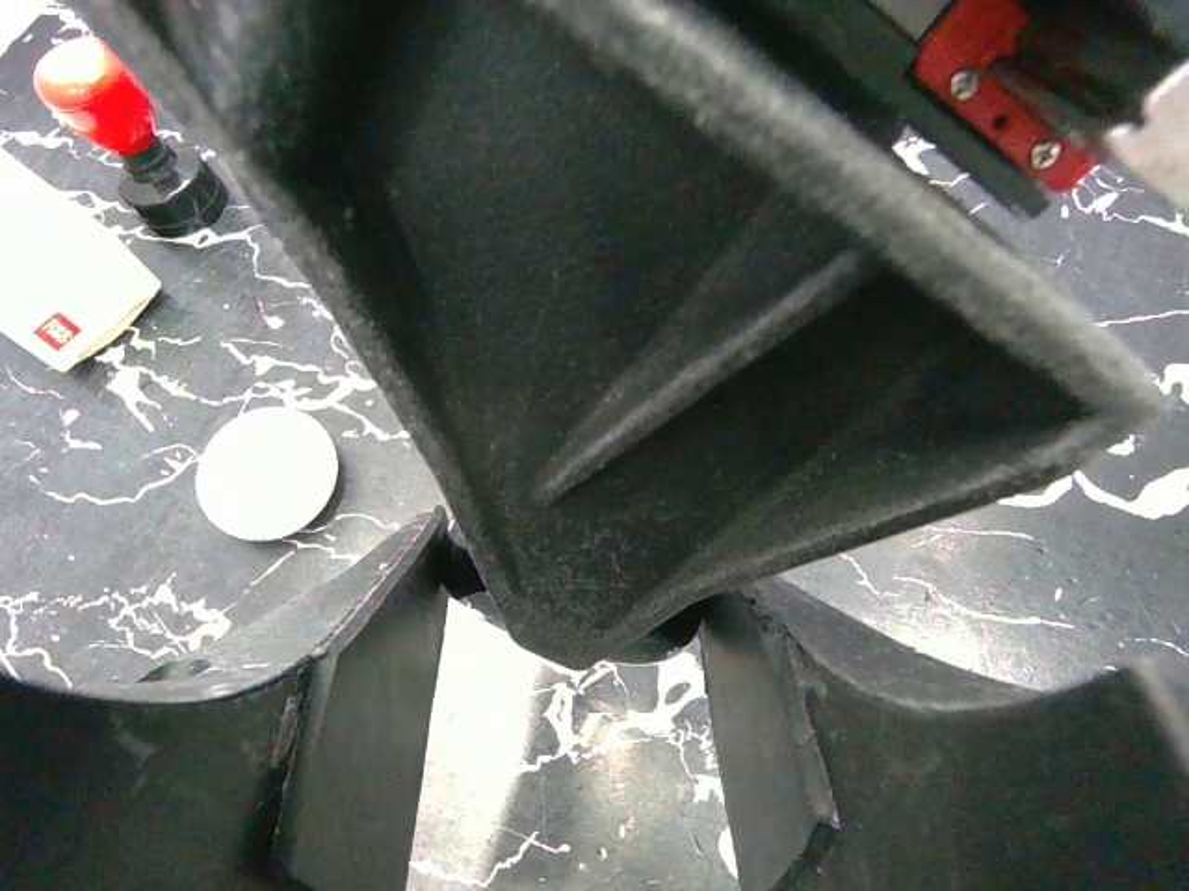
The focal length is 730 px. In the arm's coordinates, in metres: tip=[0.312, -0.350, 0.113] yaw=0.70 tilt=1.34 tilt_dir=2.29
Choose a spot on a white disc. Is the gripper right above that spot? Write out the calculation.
White disc: pixel (266, 481)
Spot straight below the gripper: (572, 542)
Error right in the picture ≈ -0.118 m
Error up in the picture ≈ 0.055 m
Picture right, in the arm's axes = (cos(yaw), sin(yaw)) = (cos(0.70), sin(0.70)) = (0.765, 0.644)
Picture up, in the arm's axes = (-sin(yaw), cos(yaw)) = (-0.644, 0.765)
Move = error right * picture right + error up * picture up = -0.118 * (0.765, 0.644) + 0.055 * (-0.644, 0.765) = (-0.126, -0.034) m
Goal = tip + move = (0.312, -0.350) + (-0.126, -0.034) = (0.186, -0.384) m
Distance to move = sqrt((-0.126)^2 + (-0.034)^2) = 0.131 m
Lined up (within 0.02 m)? 0.131 >= 0.02, so no
